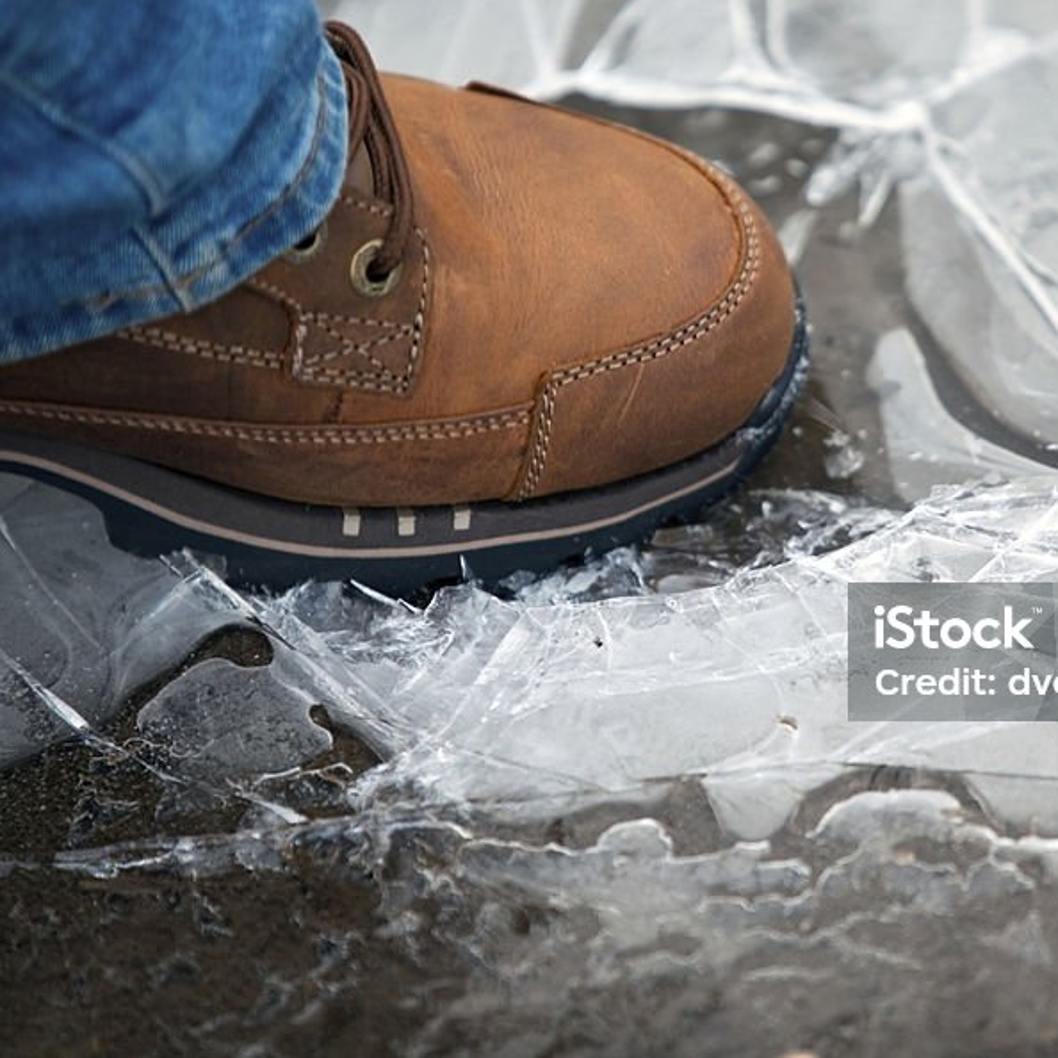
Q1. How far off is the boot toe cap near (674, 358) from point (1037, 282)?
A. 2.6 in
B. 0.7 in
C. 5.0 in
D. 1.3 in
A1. C

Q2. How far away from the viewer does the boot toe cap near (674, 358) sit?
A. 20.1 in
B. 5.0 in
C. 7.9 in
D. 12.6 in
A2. A

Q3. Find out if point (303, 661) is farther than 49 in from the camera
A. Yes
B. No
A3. B

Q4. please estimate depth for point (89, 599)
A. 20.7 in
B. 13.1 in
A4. A

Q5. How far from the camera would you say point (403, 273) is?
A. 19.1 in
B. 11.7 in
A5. A

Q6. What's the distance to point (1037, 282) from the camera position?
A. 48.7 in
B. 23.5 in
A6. B

